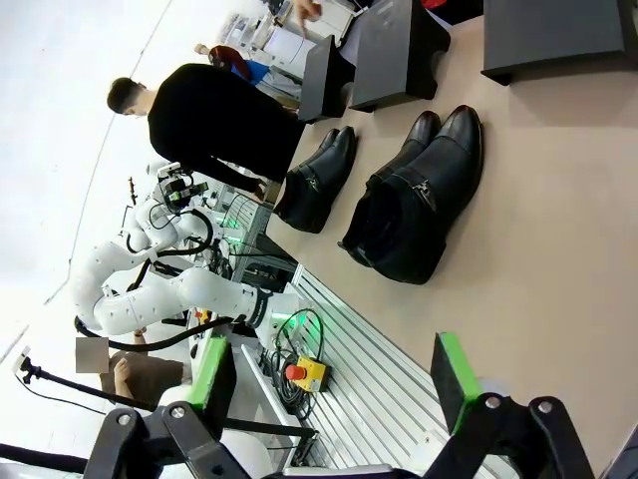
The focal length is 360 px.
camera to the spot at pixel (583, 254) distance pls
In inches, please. 11.6 in
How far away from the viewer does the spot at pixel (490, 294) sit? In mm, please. 391 mm
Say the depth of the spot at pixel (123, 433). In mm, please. 81 mm
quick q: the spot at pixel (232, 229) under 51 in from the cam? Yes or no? no
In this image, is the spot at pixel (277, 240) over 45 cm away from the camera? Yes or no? yes
